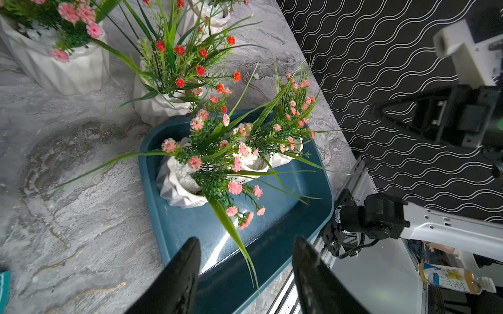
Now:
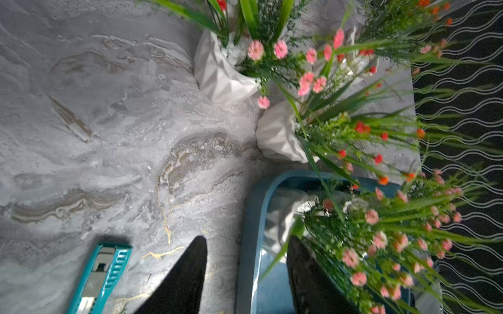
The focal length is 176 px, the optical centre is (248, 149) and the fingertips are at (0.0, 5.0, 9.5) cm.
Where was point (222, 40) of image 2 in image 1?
[24, 22]
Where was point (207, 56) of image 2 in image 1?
[9, 41]
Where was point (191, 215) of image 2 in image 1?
[85, 211]
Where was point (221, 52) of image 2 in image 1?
[19, 31]
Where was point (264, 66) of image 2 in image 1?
[72, 32]
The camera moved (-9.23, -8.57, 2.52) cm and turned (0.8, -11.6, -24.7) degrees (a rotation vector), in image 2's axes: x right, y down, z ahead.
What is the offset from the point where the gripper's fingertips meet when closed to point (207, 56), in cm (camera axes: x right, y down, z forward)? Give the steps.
Match in image 1: (9, 41)
Lens distortion: small
Corrected for the turn = (9, 41) rotated by (-0.8, 11.6, 24.7) degrees = (139, -3)
Shift in x = 139 - 207 = -68 px
Pixels from centre = 139 - 248 = -109 px
Depth = (focal length × move right - pixels from centre × move ahead) / shift = (176 × (-9.23) - (-109) × 2.52) / (-68) = (-1624.48 - (-274.68)) / (-68) = -1349.8 / (-68) = 19.8 cm
Right of the camera ≈ -4.6 cm
Down from the camera ≈ -9.8 cm
From the fingertips = (right, down, depth) - fingertips = (-4.6, -9.8, 19.8) - (0.0, 5.0, 9.5) = (-4.6, -14.8, 10.3) cm
Between the fingers? no
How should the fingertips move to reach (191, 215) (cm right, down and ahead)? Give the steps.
Match in image 1: (85, 211)
Lens distortion: small
Corrected for the turn = (85, 211) rotated by (-0.8, 11.6, 24.7) degrees = (131, 148)
Shift in y = 148 - 215 = -67 px
Pixels from centre = 148 - 149 = -1 px
Depth = (focal length × move down - pixels from centre × move ahead) / shift = (176 × (-8.57) - (-1) × 2.52) / (-67) = (-1508.32 - (-2.52)) / (-67) = -1505.8 / (-67) = 22.5 cm
Right of the camera ≈ -7.3 cm
Down from the camera ≈ 7.9 cm
From the fingertips = (right, down, depth) - fingertips = (-7.3, 7.9, 22.5) - (0.0, 5.0, 9.5) = (-7.3, 2.9, 13.0) cm
Between the fingers? no
